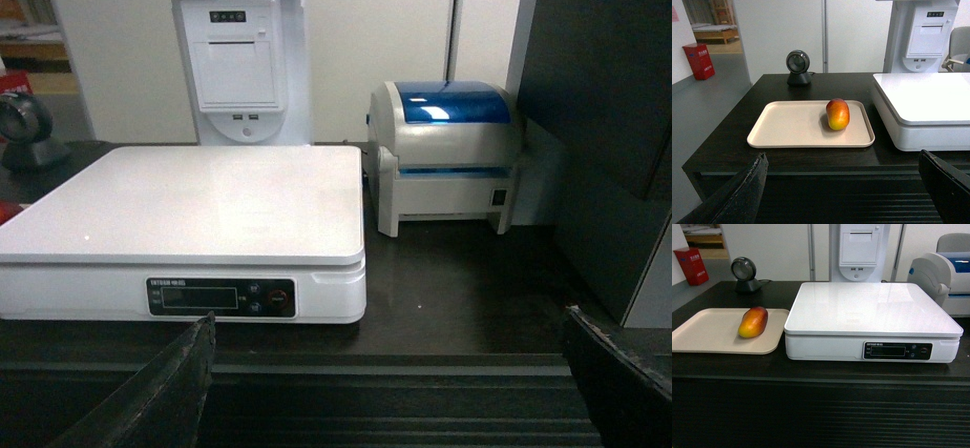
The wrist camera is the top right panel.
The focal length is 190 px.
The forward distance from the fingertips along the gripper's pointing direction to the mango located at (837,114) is 13 in.
